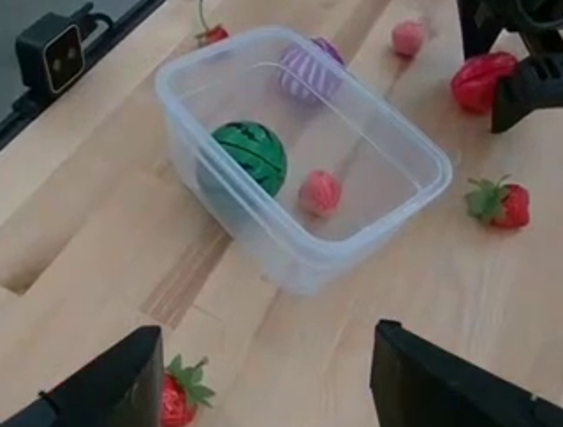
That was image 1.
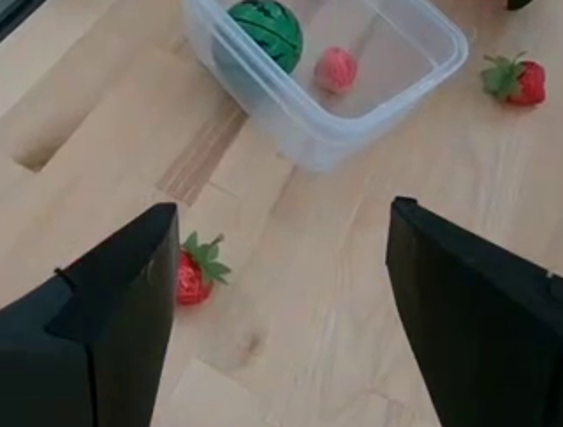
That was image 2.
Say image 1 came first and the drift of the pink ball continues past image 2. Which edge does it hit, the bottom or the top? the top
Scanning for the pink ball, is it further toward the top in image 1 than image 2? no
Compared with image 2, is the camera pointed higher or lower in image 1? higher
